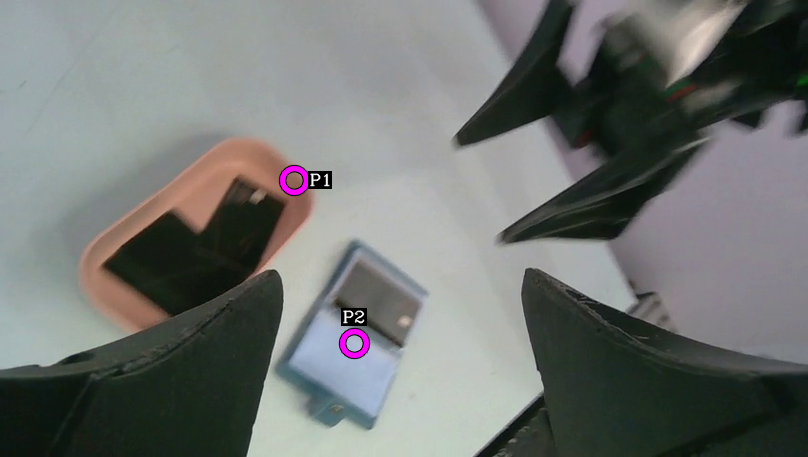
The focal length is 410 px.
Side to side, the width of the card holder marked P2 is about 10.4 centimetres.
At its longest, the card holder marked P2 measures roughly 16.9 centimetres.
